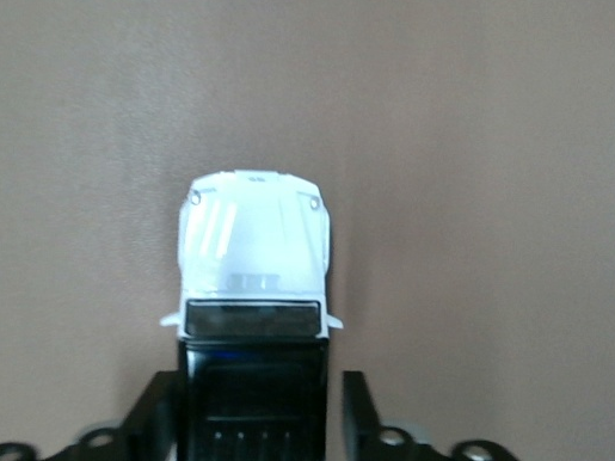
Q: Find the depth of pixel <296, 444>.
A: about 13.6 centimeters
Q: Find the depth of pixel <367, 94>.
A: about 18.0 centimeters
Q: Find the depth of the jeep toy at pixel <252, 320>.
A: about 13.8 centimeters
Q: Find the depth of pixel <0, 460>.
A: about 10.2 centimeters
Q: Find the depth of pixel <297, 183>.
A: about 15.4 centimeters
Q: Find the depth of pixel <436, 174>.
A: about 18.3 centimeters
